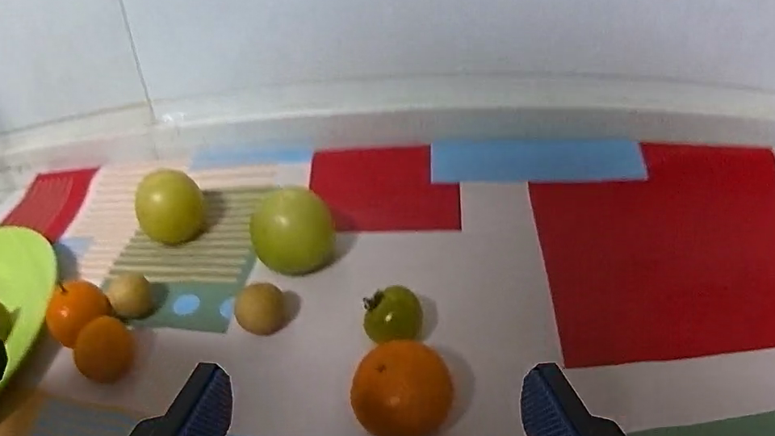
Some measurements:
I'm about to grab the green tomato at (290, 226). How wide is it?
About 4.6 centimetres, judging by the image.
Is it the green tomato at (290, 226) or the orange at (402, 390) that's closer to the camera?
The orange is nearer.
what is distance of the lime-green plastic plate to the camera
29.9 centimetres, roughly.
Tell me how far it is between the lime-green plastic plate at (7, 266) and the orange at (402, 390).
~31.3 centimetres
